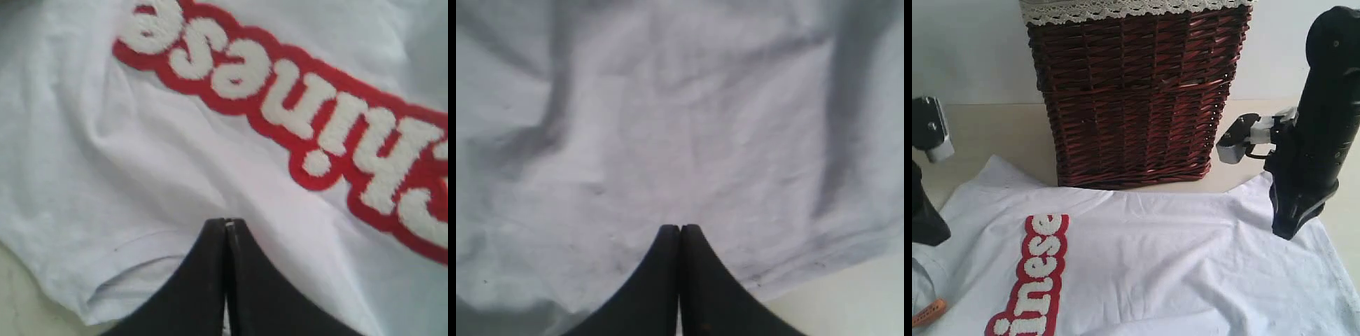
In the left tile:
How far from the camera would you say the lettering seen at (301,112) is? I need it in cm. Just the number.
24.5
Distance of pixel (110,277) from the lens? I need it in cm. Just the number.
24.6
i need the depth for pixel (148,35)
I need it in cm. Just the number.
25.5
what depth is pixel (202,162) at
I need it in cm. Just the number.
25.4
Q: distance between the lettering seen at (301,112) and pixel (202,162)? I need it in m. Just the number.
0.080
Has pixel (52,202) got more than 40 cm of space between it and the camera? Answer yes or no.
no
